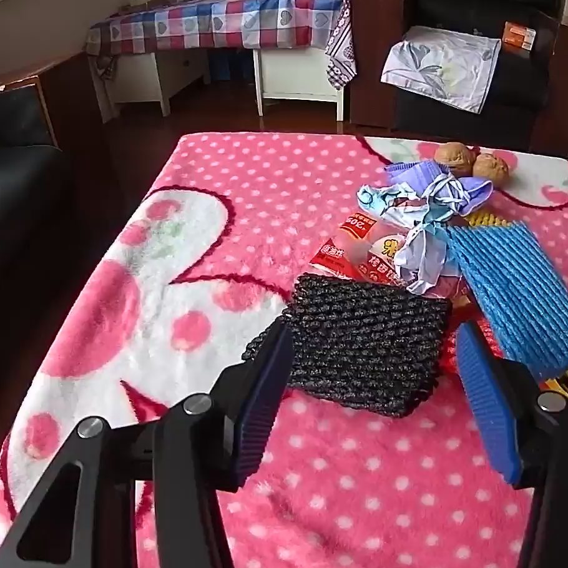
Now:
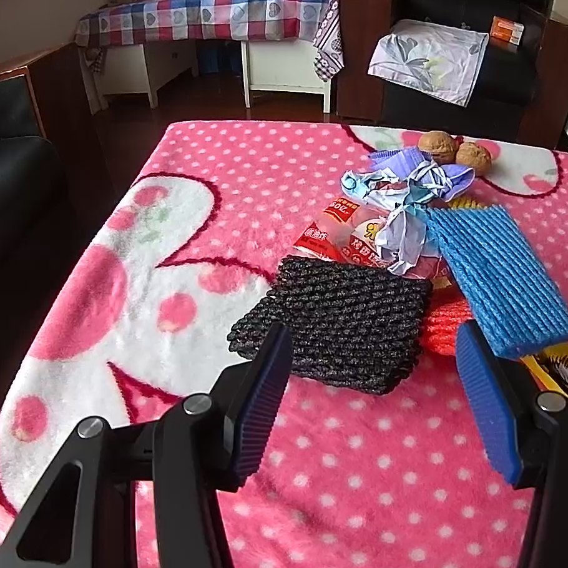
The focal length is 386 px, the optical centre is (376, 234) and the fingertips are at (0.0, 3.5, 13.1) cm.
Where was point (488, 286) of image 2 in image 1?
[510, 308]
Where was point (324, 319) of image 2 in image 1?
[342, 340]
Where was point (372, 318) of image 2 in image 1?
[391, 338]
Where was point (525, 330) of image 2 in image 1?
[548, 353]
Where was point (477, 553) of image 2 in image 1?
out of view
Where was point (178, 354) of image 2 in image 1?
[192, 374]
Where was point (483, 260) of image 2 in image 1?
[504, 281]
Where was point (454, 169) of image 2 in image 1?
[472, 182]
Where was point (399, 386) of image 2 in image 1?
[419, 407]
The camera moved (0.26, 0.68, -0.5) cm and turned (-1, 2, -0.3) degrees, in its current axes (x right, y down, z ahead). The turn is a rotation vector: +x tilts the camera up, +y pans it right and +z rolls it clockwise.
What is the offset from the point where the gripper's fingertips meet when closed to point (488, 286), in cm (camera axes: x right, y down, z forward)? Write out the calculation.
In image 1: (510, 308)
Lens distortion: too large to triangulate
Depth by eye ≈ 16.3 cm
Right of the camera ≈ 4.9 cm
Down from the camera ≈ 2.3 cm
From the fingertips = (right, down, depth) - fingertips = (4.9, 2.3, 16.3) - (0.0, 3.5, 13.1) = (4.9, -1.2, 3.2) cm
Between the fingers? no
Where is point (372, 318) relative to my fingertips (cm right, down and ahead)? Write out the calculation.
In image 1: (391, 338)
Lens distortion: too large to triangulate
Depth by eye ≈ 19.9 cm
Right of the camera = (x - centre x) * depth / focal length = (372 - 376) * 19.9 / 386 = -0.2 cm
Down from the camera = (y - centre y) * depth / focal length = (318 - 234) * 19.9 / 386 = 4.3 cm
From the fingertips = (right, down, depth) - fingertips = (-0.2, 4.3, 19.9) - (0.0, 3.5, 13.1) = (-0.2, 0.8, 6.8) cm
Between the fingers? no
